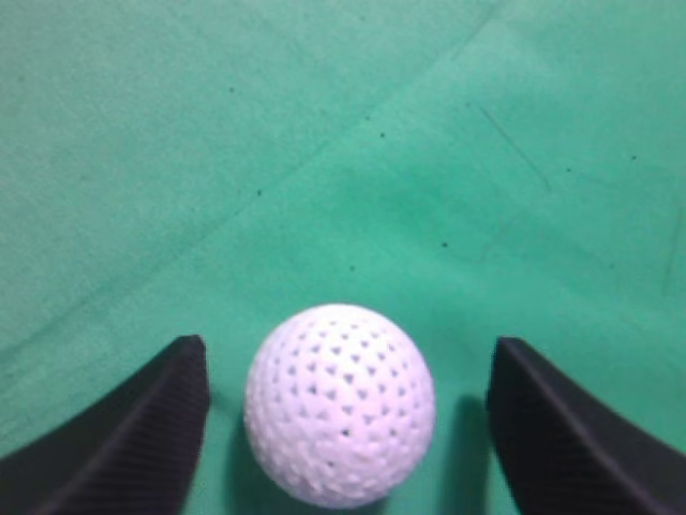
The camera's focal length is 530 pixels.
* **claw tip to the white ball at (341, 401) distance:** 2.8 centimetres
